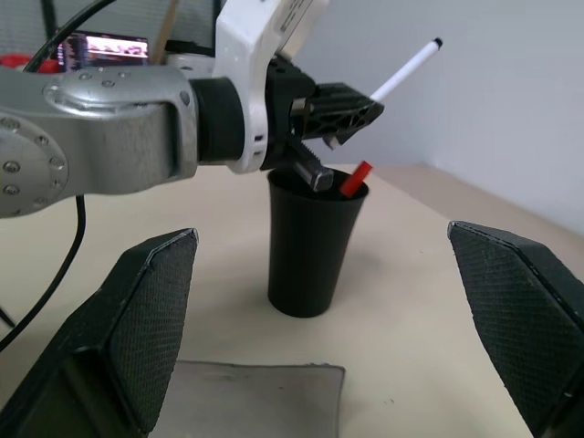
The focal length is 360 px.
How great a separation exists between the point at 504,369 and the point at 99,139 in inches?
6.65

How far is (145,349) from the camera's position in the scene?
0.223ft

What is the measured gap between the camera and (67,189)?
0.17 metres

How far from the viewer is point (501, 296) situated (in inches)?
3.05

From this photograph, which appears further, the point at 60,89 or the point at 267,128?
the point at 267,128

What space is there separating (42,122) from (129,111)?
0.03 metres

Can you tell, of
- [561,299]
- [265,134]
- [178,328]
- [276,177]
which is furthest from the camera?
[276,177]

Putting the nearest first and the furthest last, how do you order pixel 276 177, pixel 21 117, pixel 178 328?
pixel 178 328 → pixel 21 117 → pixel 276 177

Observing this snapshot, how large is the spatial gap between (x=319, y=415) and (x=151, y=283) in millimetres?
178

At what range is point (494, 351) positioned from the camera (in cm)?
8.0

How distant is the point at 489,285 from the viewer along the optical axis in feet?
0.27

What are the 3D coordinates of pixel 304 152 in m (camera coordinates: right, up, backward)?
(0.010, 0.040, -0.216)

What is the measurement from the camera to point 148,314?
0.227ft

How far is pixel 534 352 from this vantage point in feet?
0.22

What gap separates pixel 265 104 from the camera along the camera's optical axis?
19.6 cm

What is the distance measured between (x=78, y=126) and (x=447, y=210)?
1.809ft

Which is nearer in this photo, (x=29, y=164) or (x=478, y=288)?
(x=478, y=288)

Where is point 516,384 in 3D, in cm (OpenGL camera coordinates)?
(4.6, -3.4, -7.2)

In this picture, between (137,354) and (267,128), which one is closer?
(137,354)

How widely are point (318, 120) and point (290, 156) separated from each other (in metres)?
0.03

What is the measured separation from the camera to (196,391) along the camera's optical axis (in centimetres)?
20.3

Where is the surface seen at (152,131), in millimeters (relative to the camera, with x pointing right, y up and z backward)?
(-64, 41, -171)

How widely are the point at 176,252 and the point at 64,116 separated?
0.354ft
